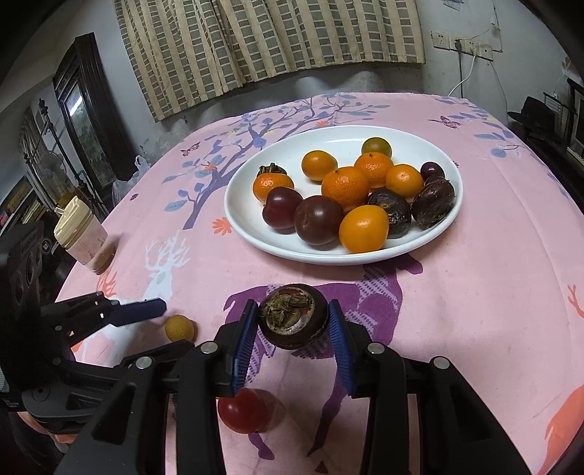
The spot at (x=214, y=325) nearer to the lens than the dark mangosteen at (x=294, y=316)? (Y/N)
N.
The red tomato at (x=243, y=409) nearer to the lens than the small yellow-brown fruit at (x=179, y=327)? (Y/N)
Y.
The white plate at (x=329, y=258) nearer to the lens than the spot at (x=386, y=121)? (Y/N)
Y.
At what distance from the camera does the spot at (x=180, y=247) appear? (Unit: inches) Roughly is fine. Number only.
10
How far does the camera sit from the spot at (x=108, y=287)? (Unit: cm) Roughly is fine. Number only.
24
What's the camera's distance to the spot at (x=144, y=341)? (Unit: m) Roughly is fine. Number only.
0.17
